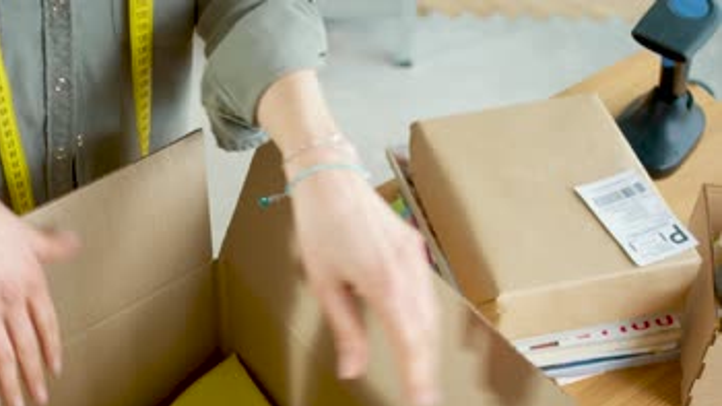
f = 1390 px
Edge to edge, the closed cardboard box near (537, 217) spans 24 centimetres.
Taking its longest dimension, the beaded bracelet near (310, 174) measures about 8 centimetres.
Taking depth into account, the white shipping label near (636, 217) and the closed cardboard box near (537, 217) are 9 centimetres apart.
